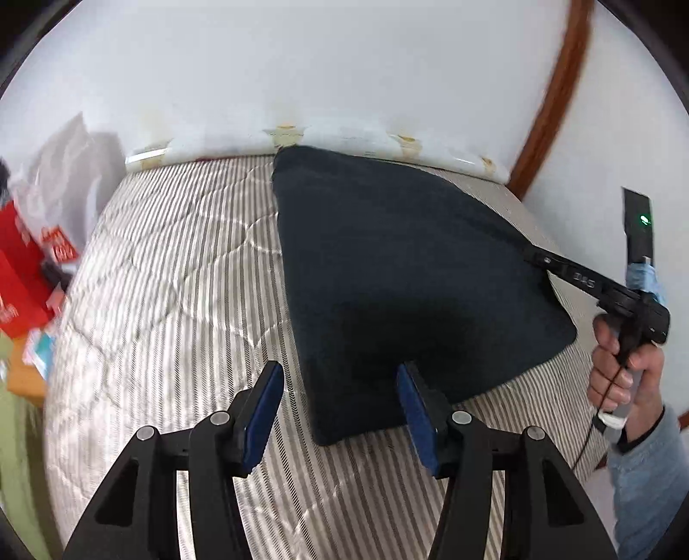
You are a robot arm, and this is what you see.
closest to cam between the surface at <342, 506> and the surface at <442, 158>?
the surface at <342, 506>
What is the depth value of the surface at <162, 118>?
around 32.7 cm
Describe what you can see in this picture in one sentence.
A folded dark cloth lies on a striped mattress between two black gripper arms with blue tips, while a hand on the right holds another black gripper device that reaches the cloth's edge.
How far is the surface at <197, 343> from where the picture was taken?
around 22.2 cm
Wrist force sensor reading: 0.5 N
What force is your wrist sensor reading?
0.5 N
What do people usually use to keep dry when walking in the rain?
An umbrella or raincoat
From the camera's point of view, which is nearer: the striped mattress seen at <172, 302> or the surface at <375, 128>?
the striped mattress seen at <172, 302>
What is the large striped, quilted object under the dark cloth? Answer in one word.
Mattress
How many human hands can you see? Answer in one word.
One
